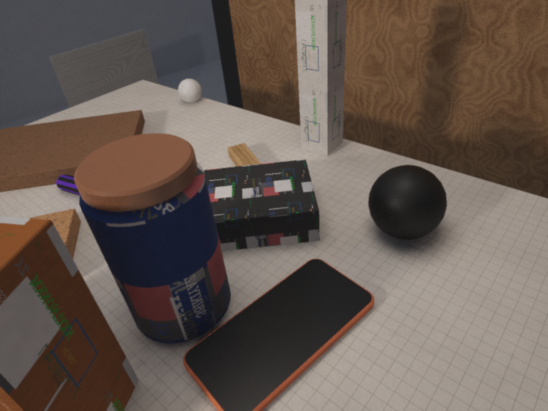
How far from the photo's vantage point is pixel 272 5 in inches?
35.01

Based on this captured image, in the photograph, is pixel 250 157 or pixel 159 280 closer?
pixel 159 280

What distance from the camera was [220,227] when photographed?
38.5cm

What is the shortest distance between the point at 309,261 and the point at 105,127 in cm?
42.1

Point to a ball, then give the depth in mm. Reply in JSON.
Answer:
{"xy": [190, 90], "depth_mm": 698}

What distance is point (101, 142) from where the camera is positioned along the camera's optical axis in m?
0.577

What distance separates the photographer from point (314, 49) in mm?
460

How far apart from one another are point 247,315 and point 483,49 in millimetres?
608

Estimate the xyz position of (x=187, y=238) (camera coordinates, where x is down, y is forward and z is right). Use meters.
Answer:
(0.022, 0.265, -0.058)

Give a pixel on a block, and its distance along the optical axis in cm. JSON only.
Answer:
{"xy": [242, 155], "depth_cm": 52.6}

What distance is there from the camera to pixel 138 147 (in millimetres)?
275

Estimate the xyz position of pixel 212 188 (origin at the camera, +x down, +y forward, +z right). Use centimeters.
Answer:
(-1.8, 42.5, -6.7)

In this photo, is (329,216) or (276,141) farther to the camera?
(276,141)

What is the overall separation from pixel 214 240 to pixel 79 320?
0.343ft

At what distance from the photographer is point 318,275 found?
357mm

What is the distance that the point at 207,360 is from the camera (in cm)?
29.9

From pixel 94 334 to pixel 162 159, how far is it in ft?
0.382

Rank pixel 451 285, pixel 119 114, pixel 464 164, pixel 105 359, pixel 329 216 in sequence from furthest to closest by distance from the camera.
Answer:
pixel 464 164, pixel 119 114, pixel 329 216, pixel 451 285, pixel 105 359

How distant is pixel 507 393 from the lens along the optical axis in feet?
0.886

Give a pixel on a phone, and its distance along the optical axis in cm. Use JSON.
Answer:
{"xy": [277, 337], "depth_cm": 31.0}
